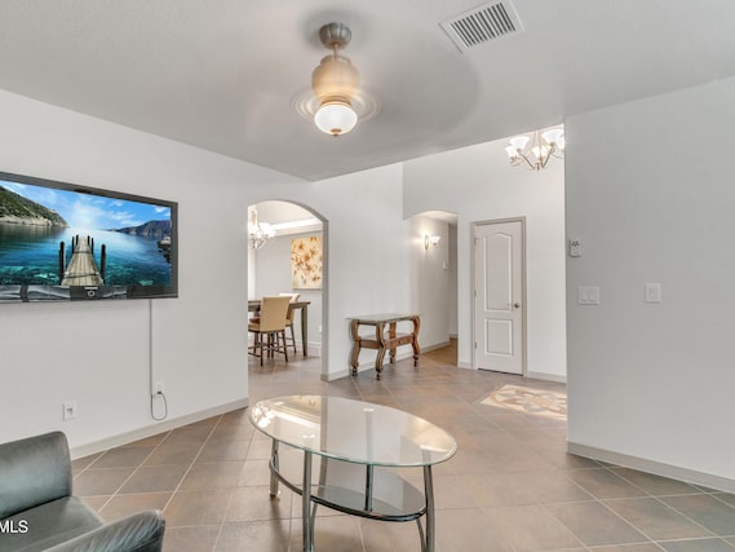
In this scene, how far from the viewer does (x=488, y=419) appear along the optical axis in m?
3.53

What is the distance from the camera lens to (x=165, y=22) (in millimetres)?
1712

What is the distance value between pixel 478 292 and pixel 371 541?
4.13 m

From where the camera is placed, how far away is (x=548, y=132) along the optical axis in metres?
4.45

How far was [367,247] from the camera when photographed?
553 cm

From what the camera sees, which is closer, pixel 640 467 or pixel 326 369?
pixel 640 467

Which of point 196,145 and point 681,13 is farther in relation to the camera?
point 196,145

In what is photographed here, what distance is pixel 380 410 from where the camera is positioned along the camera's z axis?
2.34 m

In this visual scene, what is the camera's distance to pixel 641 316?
8.71 ft

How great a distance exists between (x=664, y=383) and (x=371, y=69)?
2.68 m

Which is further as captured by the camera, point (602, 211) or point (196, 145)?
point (196, 145)

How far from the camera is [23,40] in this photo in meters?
1.83

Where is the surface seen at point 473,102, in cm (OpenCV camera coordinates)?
(70, -115, 257)

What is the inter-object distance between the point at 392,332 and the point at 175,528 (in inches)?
148

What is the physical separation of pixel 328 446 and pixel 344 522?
0.54m

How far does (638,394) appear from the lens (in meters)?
2.64

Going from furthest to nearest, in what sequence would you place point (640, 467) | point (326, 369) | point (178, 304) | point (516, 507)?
point (326, 369)
point (178, 304)
point (640, 467)
point (516, 507)

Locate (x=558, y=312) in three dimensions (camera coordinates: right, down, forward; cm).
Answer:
(238, 45, 489)

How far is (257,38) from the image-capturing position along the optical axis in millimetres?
1835

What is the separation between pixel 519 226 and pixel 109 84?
4671 millimetres

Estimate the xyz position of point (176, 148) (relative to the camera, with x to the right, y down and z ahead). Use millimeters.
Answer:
(-1658, -1106, 3240)

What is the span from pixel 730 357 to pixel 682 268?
22.8 inches

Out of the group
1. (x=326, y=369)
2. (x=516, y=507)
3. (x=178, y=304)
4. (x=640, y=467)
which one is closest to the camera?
(x=516, y=507)
